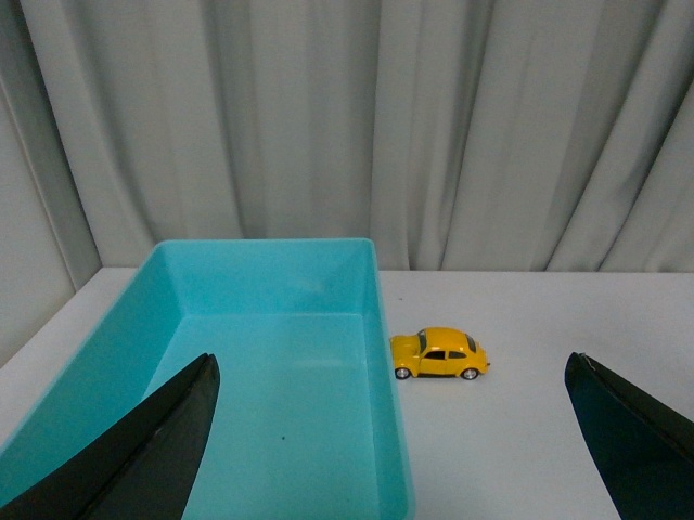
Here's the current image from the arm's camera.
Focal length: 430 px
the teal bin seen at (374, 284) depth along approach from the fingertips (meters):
0.274
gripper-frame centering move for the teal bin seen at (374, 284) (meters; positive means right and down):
0.019, 0.154
